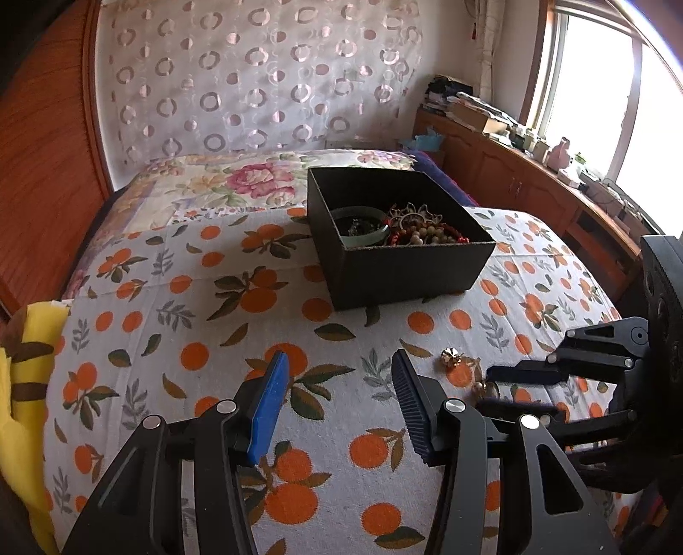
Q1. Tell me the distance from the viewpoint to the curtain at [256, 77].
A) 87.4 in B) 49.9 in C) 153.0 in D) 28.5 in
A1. B

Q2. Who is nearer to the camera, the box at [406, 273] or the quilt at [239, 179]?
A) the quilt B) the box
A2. B

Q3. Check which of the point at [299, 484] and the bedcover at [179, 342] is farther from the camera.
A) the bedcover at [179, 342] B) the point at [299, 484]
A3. A

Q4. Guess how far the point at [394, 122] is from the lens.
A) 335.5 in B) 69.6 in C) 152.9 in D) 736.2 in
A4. B

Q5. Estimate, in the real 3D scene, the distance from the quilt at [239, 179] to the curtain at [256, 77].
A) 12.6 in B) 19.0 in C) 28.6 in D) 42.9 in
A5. D

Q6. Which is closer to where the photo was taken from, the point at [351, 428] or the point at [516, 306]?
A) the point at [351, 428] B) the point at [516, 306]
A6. A

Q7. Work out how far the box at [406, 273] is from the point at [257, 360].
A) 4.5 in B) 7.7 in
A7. A

